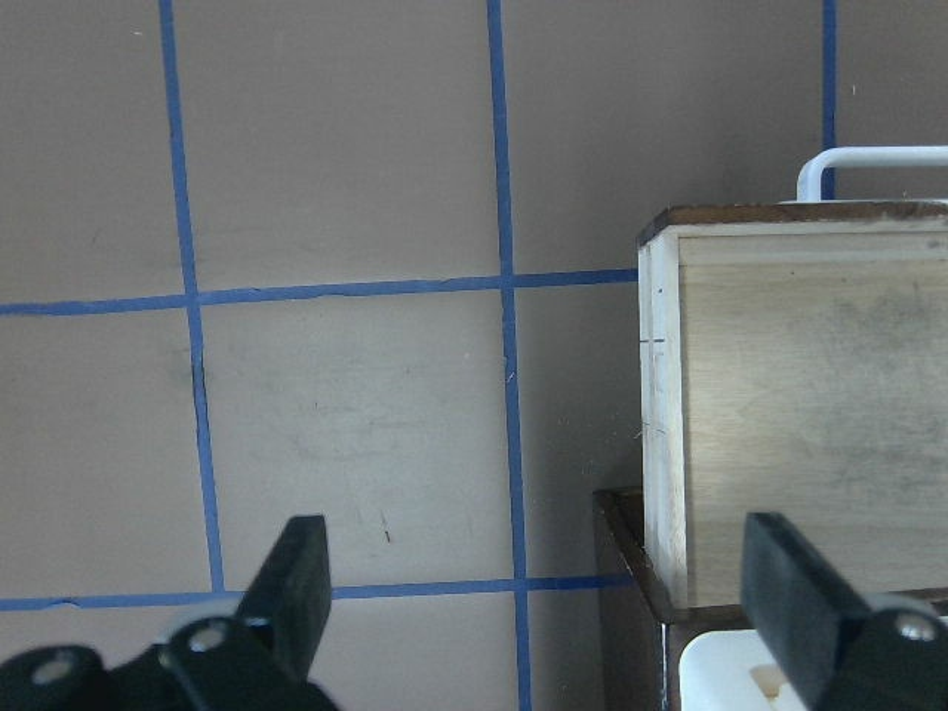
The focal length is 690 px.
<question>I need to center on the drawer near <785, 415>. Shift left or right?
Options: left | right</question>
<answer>right</answer>
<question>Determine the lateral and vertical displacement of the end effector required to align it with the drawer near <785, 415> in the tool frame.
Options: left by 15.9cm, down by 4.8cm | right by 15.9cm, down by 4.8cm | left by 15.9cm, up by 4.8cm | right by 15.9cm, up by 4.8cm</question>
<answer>right by 15.9cm, down by 4.8cm</answer>
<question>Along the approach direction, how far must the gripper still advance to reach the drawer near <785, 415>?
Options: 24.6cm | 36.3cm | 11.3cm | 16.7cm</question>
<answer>24.6cm</answer>
